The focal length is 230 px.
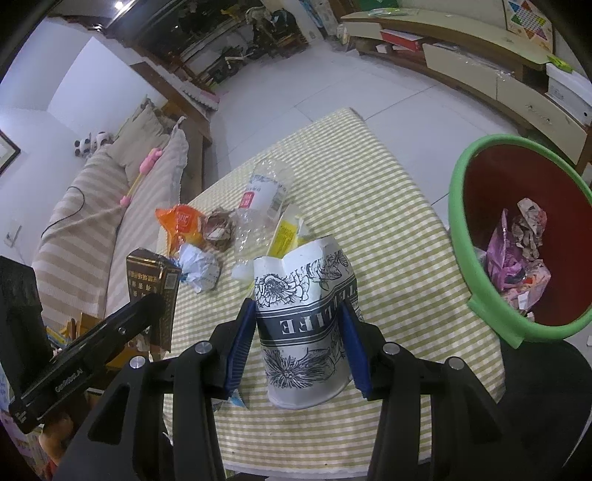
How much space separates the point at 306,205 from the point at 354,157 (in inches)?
4.18

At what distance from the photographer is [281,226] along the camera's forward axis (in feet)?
0.909

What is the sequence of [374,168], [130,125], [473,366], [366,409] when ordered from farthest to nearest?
[130,125] → [374,168] → [366,409] → [473,366]

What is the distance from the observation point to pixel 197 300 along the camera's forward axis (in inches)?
14.01

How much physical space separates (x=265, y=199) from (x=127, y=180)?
5.277ft

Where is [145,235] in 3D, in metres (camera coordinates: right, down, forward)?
(-0.598, -0.058, 0.762)

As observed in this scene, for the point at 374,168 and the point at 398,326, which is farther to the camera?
the point at 374,168

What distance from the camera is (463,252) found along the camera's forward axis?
0.174m

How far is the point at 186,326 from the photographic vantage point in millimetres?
345

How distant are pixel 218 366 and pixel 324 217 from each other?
251mm

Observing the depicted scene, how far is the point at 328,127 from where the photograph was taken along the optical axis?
37.7cm

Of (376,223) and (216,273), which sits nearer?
(376,223)

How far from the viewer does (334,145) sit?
1.144 ft

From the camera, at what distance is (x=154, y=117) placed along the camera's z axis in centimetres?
123.4

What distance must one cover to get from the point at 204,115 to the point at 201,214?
2.474 meters

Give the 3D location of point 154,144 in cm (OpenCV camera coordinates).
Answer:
(-98.6, -73.7, 124.1)

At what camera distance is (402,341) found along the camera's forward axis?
0.194m
